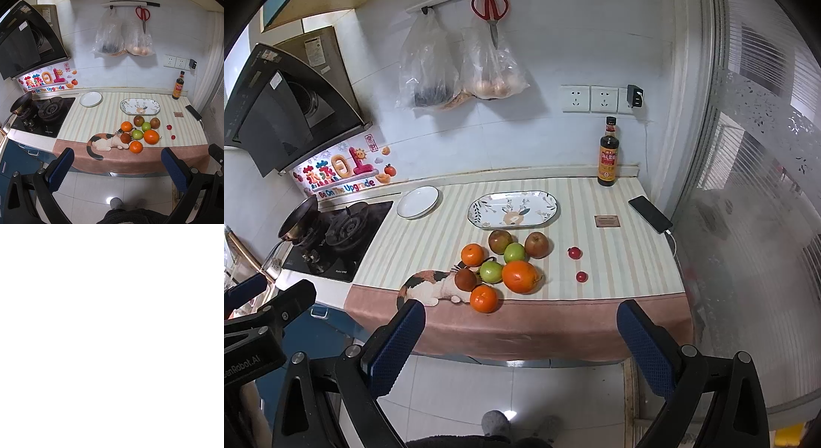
Which of the large orange at (151, 137) and the surface at (110, 62) is at the greater distance from the camera? Tell me briefly. Answer: The more distant is the surface at (110, 62).
Estimate the distance between the camera and the printed cat at (105, 142). A rough figure will do. Tell me briefly. Answer: Close to 57 centimeters.
Compute the norm of the vector from the patterned oval platter at (125, 107) to the striped table at (99, 119). A rough figure will do. Tell me briefly. Answer: Looks like 19 centimeters.
Which one is closer up, the sauce bottle at (178, 87) or the small orange at (126, 126)? Tell me briefly. Answer: The small orange is closer.
Has the green apple at (137, 134) got more than 100 centimeters of space between it and the camera? Answer: no
